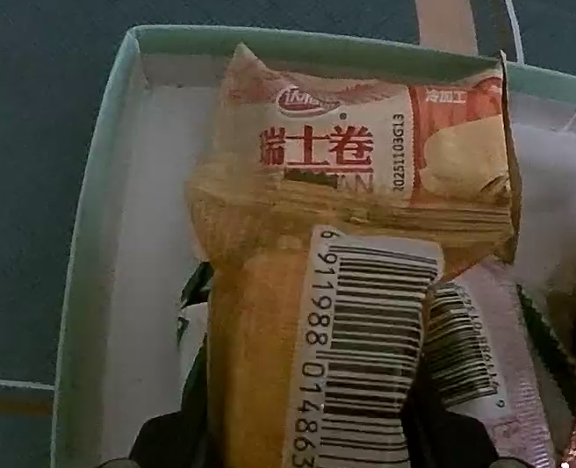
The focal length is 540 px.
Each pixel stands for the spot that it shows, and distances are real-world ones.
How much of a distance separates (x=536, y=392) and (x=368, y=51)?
4.43 inches

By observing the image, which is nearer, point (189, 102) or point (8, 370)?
point (8, 370)

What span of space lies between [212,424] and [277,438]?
0.044 ft

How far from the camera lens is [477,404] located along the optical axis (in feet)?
0.38

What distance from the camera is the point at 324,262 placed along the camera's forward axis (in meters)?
0.09

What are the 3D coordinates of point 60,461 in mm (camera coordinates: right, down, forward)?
(-60, 59, 123)

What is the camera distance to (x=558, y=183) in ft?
0.61

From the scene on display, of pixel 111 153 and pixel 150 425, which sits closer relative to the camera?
pixel 150 425

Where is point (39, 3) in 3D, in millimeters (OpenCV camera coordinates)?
(-103, -95, 192)

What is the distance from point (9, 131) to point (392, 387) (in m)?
0.16

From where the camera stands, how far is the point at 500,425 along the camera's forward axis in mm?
113

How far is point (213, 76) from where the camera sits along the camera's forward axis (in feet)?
0.58

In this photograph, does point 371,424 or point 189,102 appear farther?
point 189,102

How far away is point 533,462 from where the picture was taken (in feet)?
0.37

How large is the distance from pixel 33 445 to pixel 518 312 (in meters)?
0.15

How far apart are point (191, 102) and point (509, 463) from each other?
15.0 centimetres

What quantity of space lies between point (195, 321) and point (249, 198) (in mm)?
39

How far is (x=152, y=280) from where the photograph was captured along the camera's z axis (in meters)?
0.16

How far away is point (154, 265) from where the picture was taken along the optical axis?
163mm

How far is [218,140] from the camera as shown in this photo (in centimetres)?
16.0

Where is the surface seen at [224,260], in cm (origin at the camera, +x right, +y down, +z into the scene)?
(-1.2, 0.5, 10.2)

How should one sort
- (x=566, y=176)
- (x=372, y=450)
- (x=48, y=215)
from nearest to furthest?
(x=372, y=450)
(x=48, y=215)
(x=566, y=176)

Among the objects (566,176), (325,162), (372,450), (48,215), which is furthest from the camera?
(566,176)
